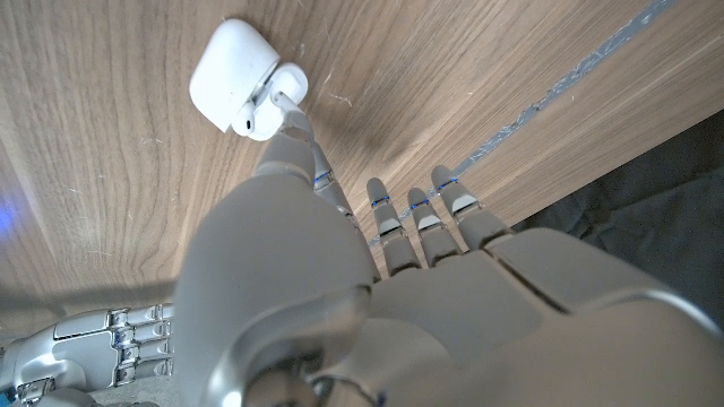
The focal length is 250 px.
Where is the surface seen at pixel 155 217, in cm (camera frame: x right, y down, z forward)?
(-20.1, 0.7, 25.1)

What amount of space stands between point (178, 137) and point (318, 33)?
124mm

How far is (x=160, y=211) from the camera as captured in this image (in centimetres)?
24.6

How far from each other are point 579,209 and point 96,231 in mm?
653

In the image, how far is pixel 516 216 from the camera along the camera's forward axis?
455 mm

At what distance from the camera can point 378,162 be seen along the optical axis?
25.5 cm

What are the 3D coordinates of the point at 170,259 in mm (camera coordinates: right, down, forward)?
(-239, 58, 322)

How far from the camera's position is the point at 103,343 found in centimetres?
30.7

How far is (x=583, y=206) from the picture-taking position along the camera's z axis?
418mm

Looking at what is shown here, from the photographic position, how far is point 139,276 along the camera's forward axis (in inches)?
13.36

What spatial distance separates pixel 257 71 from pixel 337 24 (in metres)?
0.054

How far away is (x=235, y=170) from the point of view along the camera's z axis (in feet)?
0.732

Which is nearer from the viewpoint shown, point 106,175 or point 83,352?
point 106,175

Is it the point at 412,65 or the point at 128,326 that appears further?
the point at 128,326

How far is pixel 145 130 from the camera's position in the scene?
176 millimetres

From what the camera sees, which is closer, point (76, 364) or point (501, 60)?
point (501, 60)

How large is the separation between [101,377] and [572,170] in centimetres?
65.7

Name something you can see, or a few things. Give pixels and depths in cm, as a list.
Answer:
- case (232, 77): 14.2 cm
